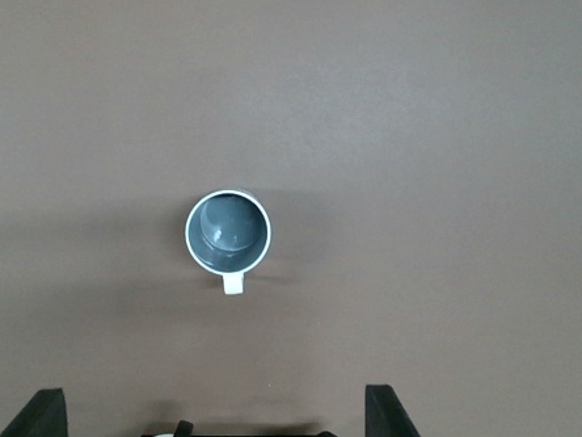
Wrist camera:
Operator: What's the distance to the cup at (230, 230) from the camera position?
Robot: 57.3 cm
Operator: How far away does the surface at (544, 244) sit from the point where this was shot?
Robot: 60.1 cm
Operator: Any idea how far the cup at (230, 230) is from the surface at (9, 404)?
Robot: 34.3 cm
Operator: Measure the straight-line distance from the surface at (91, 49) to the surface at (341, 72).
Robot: 27.7 cm
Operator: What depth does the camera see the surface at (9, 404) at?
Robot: 58.5 cm
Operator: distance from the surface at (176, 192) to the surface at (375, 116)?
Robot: 23.8 cm
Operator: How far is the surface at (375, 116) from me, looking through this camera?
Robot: 56.9 cm
